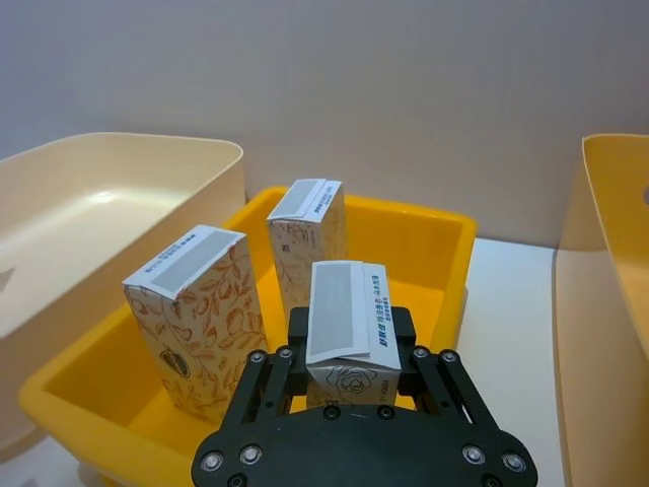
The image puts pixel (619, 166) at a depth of 31.9 centimetres.
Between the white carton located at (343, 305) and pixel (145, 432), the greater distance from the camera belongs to pixel (145, 432).
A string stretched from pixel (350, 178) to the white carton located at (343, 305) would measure 28.1 centimetres.
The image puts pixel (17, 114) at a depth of 54.5 centimetres.
